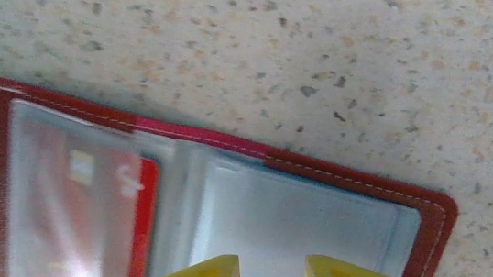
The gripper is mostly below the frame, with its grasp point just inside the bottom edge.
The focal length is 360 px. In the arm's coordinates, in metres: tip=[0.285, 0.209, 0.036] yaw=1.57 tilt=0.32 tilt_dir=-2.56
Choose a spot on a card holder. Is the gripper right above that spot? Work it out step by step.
Card holder: pixel (211, 194)
Going straight down, the gripper lands at: (284, 230)
Offset right in the picture ≈ -0.024 m
Offset up in the picture ≈ 0.011 m
Picture right, in the arm's axes = (cos(yaw), sin(yaw)) = (cos(1.57), sin(1.57)) = (0.001, 1.000)
Picture up, in the arm's axes = (-sin(yaw), cos(yaw)) = (-1.000, 0.001)
Move = offset right × picture right + offset up × picture up = -0.024 × (0.001, 1.000) + 0.011 × (-1.000, 0.001) = (-0.011, -0.024) m
New position = tip + move = (0.285, 0.209) + (-0.011, -0.024) = (0.274, 0.185) m
Length of the move = √((-0.011)² + (-0.024)²) = 0.026 m
Lined up (within 0.02 m)? 0.026 ≥ 0.02, so no
